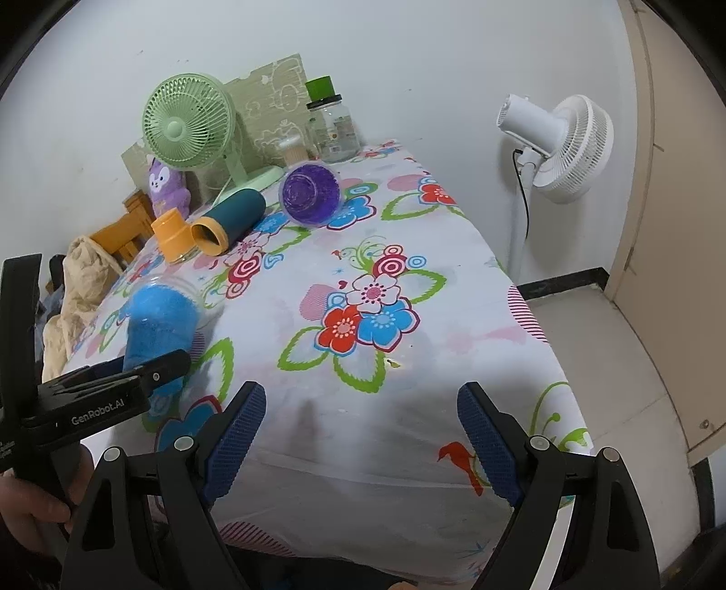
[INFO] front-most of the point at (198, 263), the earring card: not visible
